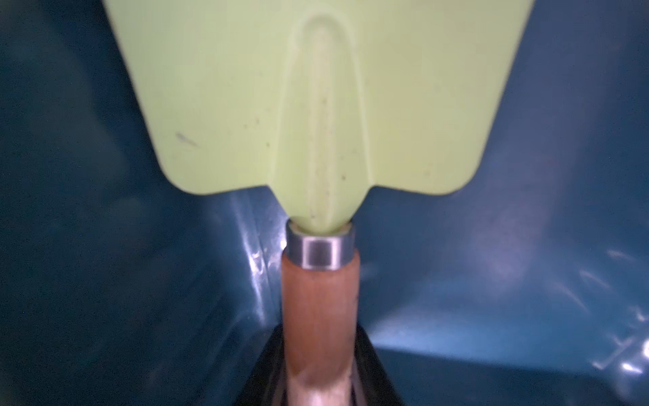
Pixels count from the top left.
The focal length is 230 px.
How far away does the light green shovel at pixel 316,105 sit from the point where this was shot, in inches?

Roughly 2.0 in.

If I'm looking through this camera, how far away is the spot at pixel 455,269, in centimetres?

7.3 cm.

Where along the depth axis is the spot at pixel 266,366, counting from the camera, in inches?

Around 2.8 in.

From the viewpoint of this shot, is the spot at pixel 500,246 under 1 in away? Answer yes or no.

No

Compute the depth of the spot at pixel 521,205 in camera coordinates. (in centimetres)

The spot at pixel 521,205 sits about 6.0 cm away.

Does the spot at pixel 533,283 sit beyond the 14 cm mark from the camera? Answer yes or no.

No

